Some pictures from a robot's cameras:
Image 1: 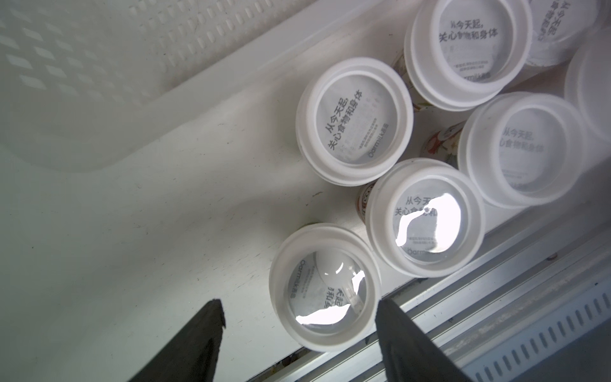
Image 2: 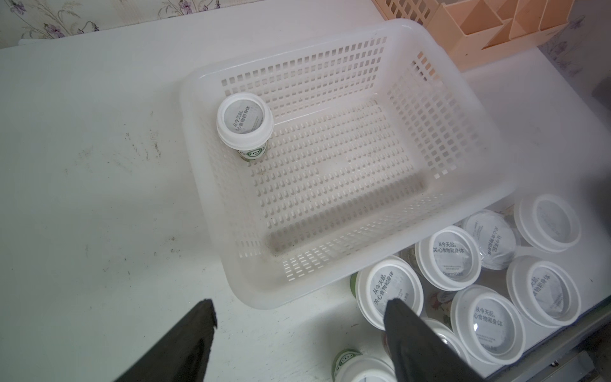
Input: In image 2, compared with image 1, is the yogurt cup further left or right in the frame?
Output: Left
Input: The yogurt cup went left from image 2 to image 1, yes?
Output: No
